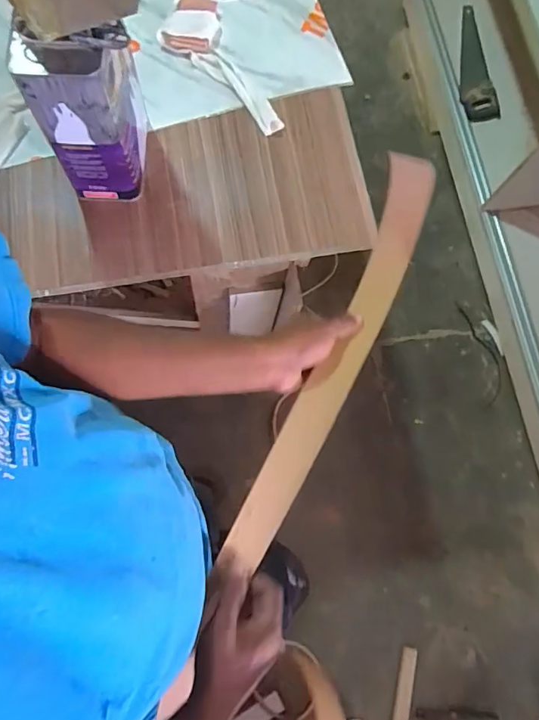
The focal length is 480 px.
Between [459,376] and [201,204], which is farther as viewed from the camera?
[459,376]

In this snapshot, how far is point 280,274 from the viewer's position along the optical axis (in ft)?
3.619

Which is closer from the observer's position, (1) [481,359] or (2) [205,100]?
(2) [205,100]

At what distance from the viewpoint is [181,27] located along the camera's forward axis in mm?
789

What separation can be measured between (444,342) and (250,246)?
109.8cm

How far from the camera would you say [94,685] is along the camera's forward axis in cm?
28.7

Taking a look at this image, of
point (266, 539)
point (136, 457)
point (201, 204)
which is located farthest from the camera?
point (201, 204)

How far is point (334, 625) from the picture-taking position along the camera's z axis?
1.379 metres

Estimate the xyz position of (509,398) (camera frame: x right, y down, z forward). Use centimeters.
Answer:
(77.3, 12.2, 157.8)

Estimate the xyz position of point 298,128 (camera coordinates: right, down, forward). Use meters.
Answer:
(0.049, -0.405, 0.825)

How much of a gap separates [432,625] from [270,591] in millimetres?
1142

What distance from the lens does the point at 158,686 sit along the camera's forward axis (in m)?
0.380

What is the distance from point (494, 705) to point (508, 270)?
1.277 metres

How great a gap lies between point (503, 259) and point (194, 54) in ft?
4.129

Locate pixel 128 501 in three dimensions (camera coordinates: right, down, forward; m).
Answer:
(-0.107, 0.106, 0.355)

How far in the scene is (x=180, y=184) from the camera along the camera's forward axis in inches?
29.43

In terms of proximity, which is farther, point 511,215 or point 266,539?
point 511,215

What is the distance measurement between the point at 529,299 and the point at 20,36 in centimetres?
159.2

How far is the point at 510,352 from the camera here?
1.629m

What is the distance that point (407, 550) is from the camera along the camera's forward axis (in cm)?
145.7

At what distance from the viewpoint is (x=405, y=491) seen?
1.525 meters

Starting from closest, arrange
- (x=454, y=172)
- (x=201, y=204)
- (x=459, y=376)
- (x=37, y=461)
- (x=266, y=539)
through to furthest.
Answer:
1. (x=37, y=461)
2. (x=266, y=539)
3. (x=201, y=204)
4. (x=459, y=376)
5. (x=454, y=172)

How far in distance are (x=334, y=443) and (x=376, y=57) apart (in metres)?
1.449
